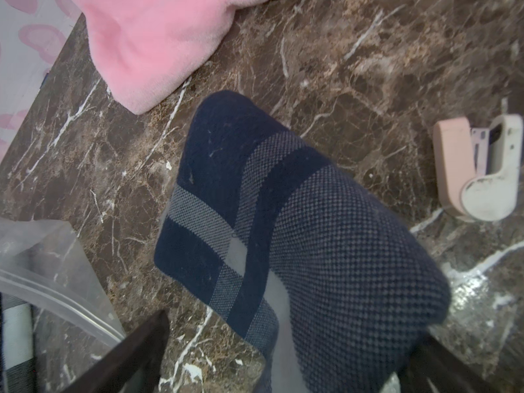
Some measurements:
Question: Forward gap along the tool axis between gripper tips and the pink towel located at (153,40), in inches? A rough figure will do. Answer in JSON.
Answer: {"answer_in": 8}

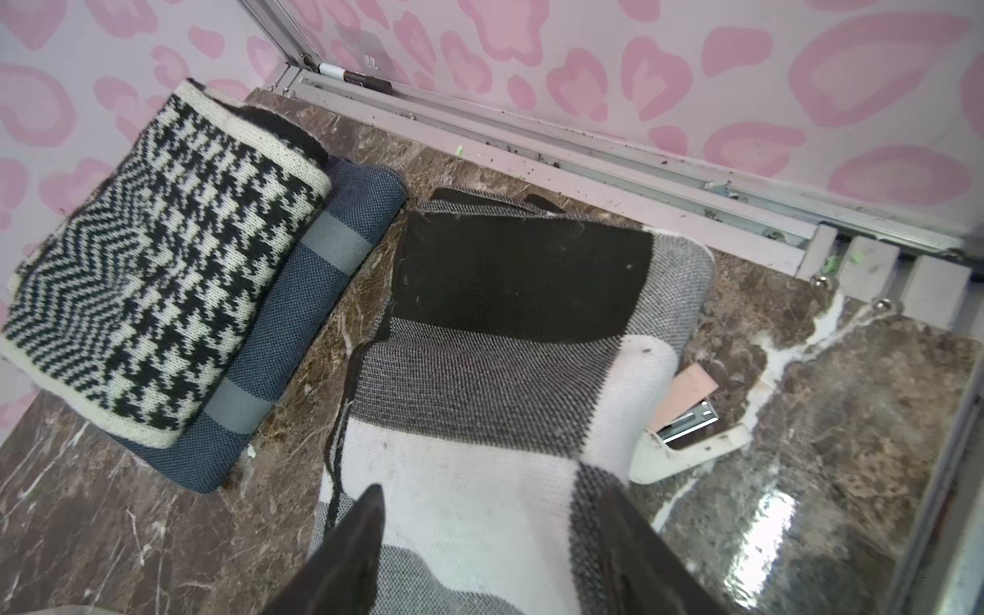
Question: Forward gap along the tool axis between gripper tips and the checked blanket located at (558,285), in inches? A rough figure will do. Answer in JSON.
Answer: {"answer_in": 3}

